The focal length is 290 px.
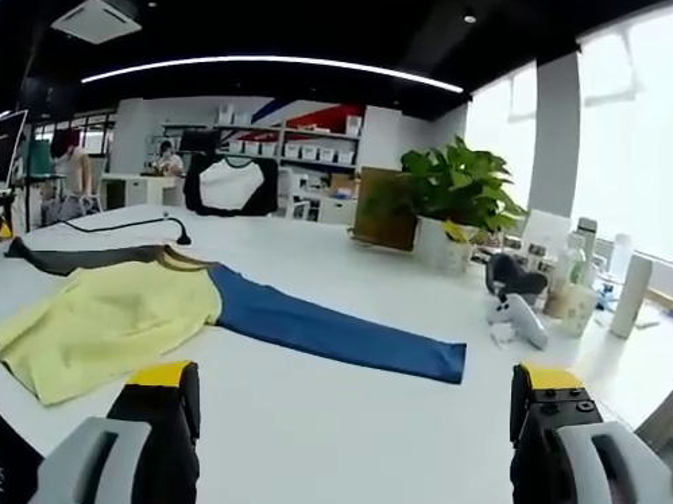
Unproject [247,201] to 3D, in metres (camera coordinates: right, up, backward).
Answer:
(-0.405, 0.225, -1.233)

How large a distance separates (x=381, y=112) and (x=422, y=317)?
212.72 inches

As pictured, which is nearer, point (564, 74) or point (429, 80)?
point (564, 74)

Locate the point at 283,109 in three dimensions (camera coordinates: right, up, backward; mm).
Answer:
(-1079, 2789, -5060)

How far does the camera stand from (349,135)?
4.966 m

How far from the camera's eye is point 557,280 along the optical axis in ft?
1.480

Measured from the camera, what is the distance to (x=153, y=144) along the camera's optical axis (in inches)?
197.28

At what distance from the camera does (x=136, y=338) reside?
0.244 meters

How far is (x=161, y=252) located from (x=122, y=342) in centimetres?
31.4

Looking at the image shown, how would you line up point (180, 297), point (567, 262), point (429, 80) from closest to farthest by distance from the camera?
1. point (180, 297)
2. point (567, 262)
3. point (429, 80)

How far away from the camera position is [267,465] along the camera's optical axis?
0.510 feet

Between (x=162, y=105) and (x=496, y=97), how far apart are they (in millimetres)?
6437

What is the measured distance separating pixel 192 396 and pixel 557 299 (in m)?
0.622

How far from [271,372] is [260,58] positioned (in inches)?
166.28

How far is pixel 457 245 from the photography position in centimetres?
66.6

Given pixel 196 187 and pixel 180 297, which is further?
pixel 196 187

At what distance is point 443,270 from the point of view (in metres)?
0.698

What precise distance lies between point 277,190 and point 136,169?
587.9cm

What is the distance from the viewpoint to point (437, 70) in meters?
3.233

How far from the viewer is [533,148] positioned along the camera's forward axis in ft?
7.328

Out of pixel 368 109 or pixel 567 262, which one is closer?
pixel 567 262

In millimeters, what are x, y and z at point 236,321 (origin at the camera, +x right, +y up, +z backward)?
(-127, -89, -339)

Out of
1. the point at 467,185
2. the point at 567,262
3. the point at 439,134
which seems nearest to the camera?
the point at 567,262
